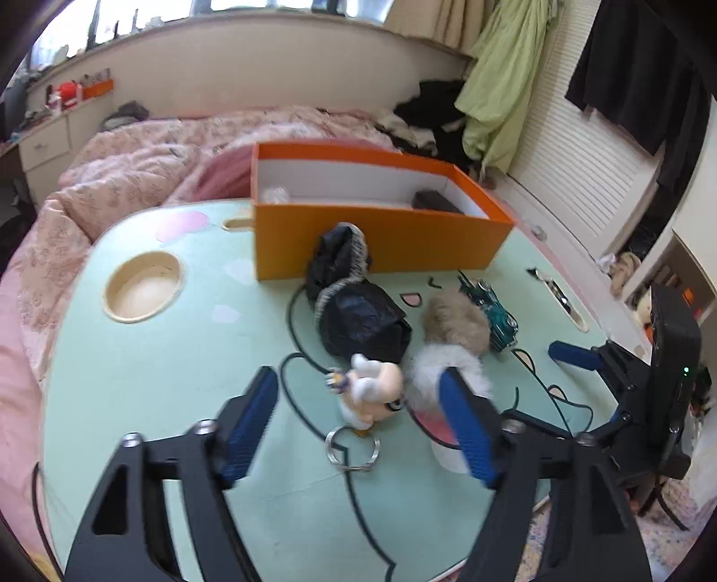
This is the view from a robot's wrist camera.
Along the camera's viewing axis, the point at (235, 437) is 69 mm out.
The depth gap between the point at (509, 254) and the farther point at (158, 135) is 224 mm.
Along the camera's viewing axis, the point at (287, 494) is 110 mm out.
